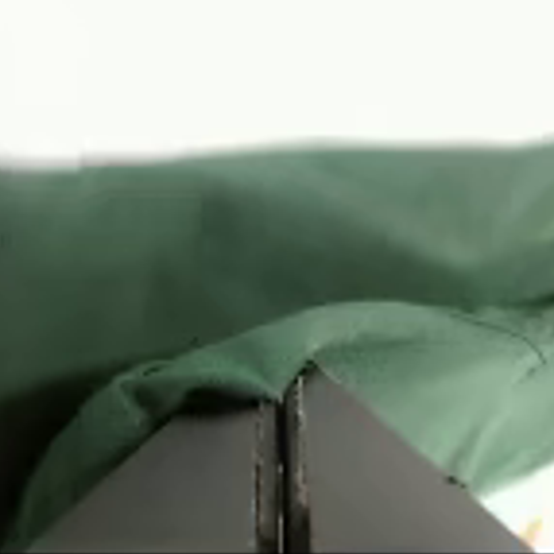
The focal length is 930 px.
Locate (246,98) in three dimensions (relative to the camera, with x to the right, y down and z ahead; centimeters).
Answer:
(-0.7, -4.3, 22.2)

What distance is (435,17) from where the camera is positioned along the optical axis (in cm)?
25.9

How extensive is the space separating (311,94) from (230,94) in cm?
2.8

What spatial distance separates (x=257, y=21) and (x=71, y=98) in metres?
0.051

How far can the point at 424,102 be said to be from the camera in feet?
0.895

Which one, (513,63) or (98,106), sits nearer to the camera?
(98,106)

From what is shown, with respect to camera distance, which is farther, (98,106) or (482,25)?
(482,25)

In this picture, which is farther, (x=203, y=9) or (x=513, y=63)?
(x=513, y=63)

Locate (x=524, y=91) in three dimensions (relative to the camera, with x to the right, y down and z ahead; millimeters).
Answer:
(84, -63, 310)

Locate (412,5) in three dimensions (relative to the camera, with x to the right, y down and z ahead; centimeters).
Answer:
(3.7, -7.4, 25.0)

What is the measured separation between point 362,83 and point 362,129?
14 millimetres

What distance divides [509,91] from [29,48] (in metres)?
0.177

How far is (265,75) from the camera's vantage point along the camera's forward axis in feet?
0.732

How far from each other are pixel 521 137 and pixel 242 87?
5.40 inches

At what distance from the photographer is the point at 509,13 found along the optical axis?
0.284 meters

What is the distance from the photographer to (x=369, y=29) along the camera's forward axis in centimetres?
24.2

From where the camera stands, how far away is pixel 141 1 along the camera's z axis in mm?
190

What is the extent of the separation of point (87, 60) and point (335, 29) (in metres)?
0.073

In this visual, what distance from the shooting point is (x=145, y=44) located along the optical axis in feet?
0.641

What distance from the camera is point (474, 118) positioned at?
0.969ft

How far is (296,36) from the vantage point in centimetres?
22.5
